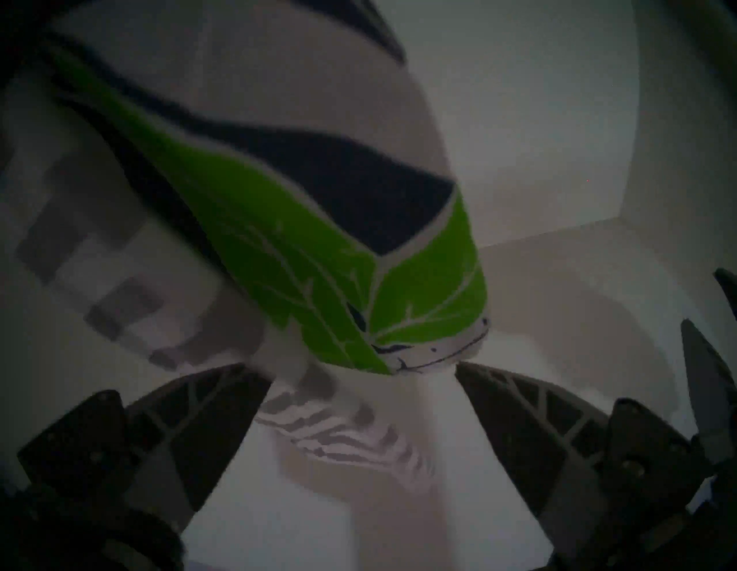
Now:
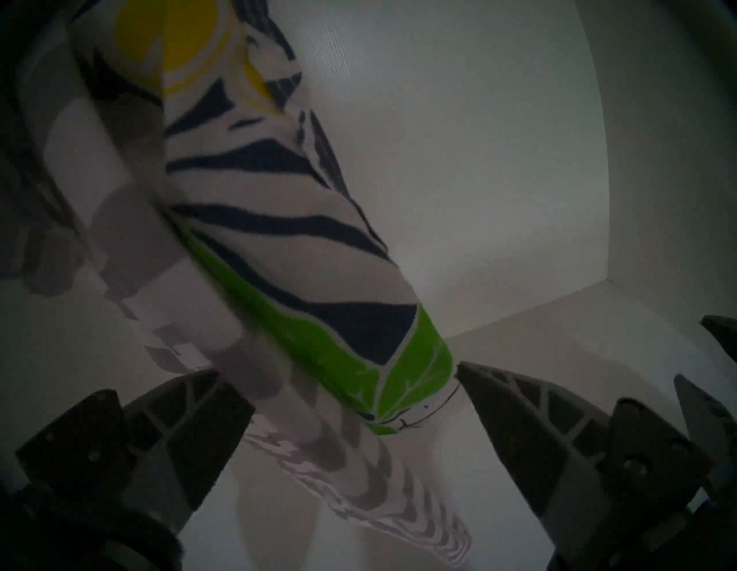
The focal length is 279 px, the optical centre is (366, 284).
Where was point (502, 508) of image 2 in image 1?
[478, 423]
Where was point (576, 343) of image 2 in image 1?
[577, 276]
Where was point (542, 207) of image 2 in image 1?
[567, 127]
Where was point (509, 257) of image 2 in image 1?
[524, 176]
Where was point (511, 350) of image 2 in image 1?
[509, 274]
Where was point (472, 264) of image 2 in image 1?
[484, 179]
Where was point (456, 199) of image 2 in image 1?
[476, 103]
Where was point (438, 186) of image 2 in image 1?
[457, 85]
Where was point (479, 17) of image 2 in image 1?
out of view
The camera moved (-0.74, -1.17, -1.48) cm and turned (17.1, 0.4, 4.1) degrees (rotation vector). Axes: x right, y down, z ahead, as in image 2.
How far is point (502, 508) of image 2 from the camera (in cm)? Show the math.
In image 1: (478, 423)
Lens distortion: too large to triangulate
Depth by eye ≈ 29.9 cm
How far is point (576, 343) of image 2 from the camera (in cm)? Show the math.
In image 1: (577, 276)
Lens distortion: too large to triangulate
Depth by eye ≈ 46.4 cm
